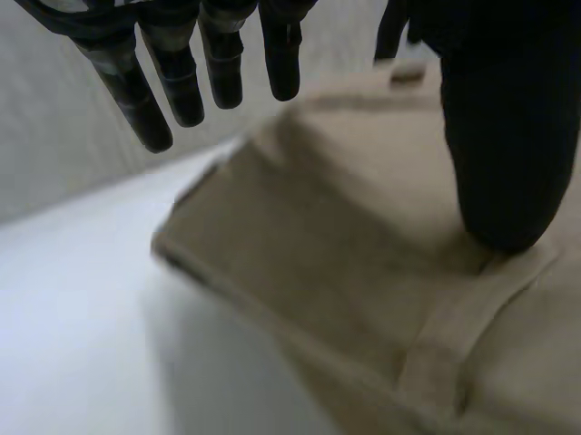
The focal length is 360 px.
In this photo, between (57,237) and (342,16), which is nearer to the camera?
(57,237)

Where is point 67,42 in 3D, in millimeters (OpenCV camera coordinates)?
(-330, -264, 520)

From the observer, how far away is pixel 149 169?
0.619 m

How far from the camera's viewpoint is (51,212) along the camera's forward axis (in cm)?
54.6

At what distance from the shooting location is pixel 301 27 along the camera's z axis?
698mm

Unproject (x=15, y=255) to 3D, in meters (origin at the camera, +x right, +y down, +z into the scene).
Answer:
(-0.362, 0.046, 0.464)

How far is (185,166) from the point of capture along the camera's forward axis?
619mm

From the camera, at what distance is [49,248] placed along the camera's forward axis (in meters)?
0.471

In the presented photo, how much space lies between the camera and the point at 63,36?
51.6 centimetres

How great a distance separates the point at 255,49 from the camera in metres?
0.660

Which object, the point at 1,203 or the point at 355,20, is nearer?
the point at 1,203

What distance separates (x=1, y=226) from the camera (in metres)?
0.530

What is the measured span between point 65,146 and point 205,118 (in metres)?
0.229

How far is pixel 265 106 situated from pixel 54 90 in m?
0.350

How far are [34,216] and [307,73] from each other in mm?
551

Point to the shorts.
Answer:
(336, 263)

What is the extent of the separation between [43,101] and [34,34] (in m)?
0.090
